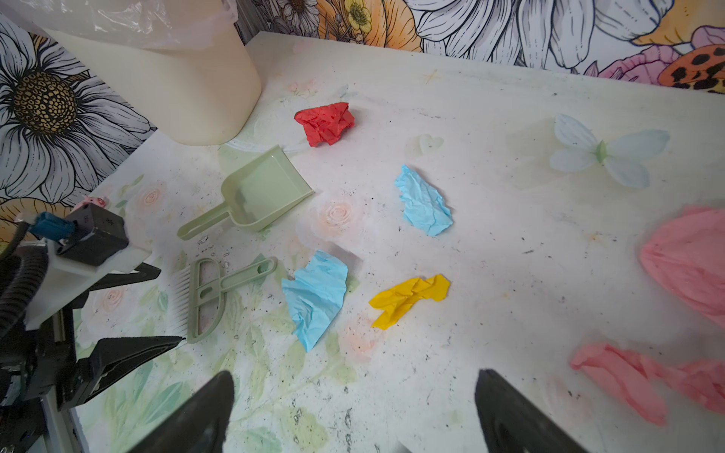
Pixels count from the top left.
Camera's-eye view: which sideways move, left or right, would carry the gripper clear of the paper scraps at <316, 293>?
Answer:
Right
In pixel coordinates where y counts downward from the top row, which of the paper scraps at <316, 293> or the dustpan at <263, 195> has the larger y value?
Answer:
The paper scraps
